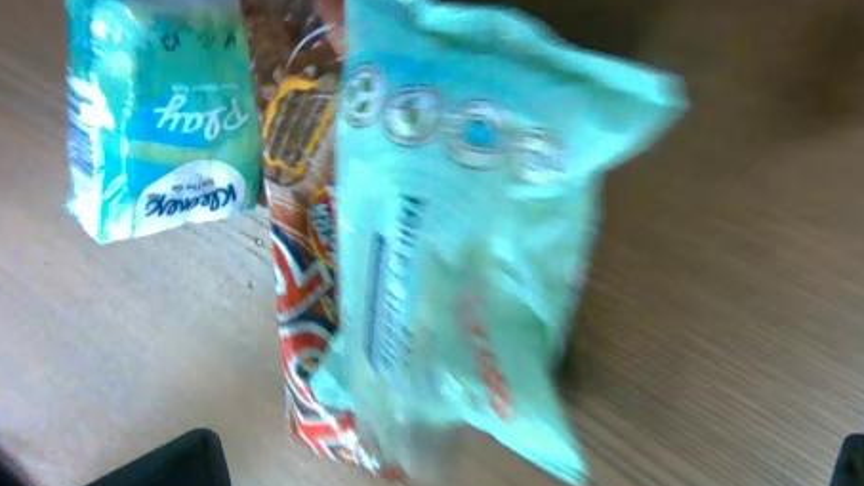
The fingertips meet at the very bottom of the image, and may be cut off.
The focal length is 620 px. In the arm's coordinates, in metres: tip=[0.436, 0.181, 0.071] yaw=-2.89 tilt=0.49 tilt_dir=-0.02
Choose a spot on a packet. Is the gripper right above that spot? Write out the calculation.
Packet: at (164, 136)
Going straight down, the gripper lands at: (665, 294)
Gap right in the image ≈ -0.137 m
Gap up in the image ≈ 0.037 m
Image right, in the arm's axes = (cos(yaw), sin(yaw)) = (cos(-2.89), sin(-2.89)) = (-0.969, -0.249)
Image up, in the arm's axes = (-sin(yaw), cos(yaw)) = (0.249, -0.969)
Move = gap right × image right + gap up × image up = -0.137 × (-0.969, -0.249) + 0.037 × (0.249, -0.969) = (0.142, -0.002) m
New position = tip + move = (0.436, 0.181) + (0.142, -0.002) = (0.578, 0.179) m
Distance to move = √(0.142² + (-0.002)²) = 0.142 m
Lined up (within 0.02 m)? 0.142 ≥ 0.02, so no
